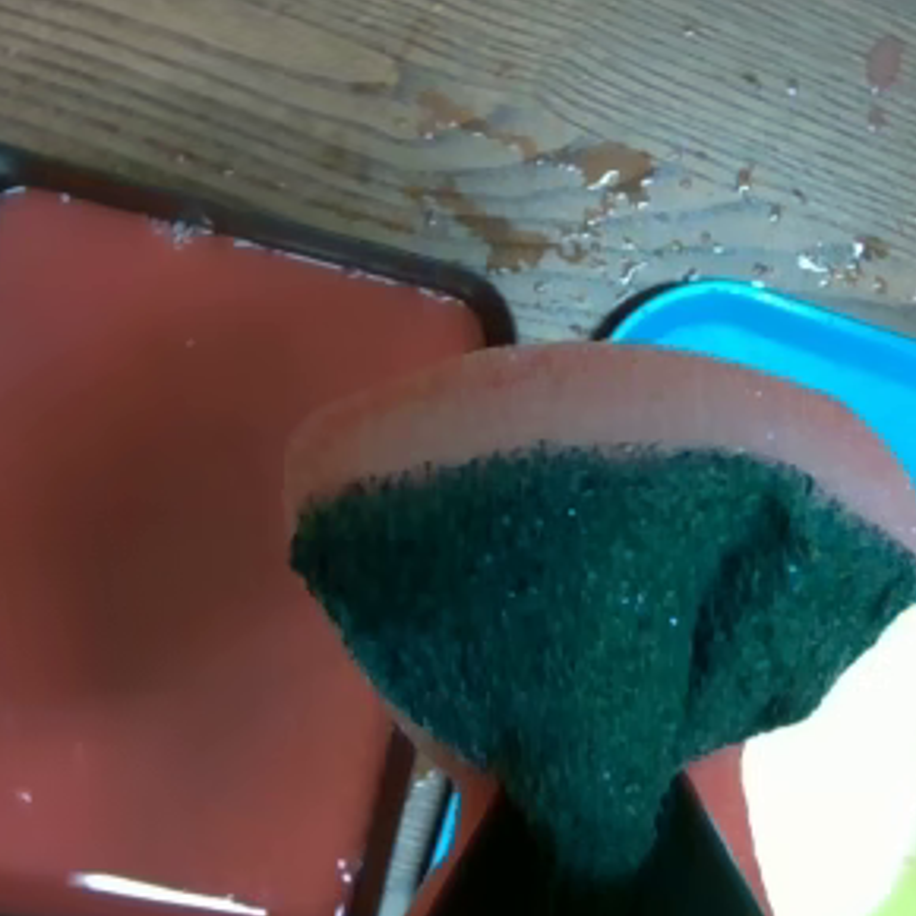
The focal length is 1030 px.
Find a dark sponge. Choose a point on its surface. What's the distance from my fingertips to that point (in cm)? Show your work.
Where the fingertips would meet: pixel (582, 817), depth ≈ 9.5 cm
Dark sponge: pixel (604, 604), depth ≈ 7.6 cm
Ahead = object depth − fingertip depth = 7.6 − 9.5 = -1.9 cm
Right of the fingertips ≈ 0.2 cm
Down from the fingertips ≈ -2.3 cm
Straight-line distance = √(ahead² + right² + down²) = √((-1.9)² + 0.2² + (-2.3)²) = 3.0 cm
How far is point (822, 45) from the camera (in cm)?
37.5
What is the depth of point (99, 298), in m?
0.343
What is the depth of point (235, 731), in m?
0.367
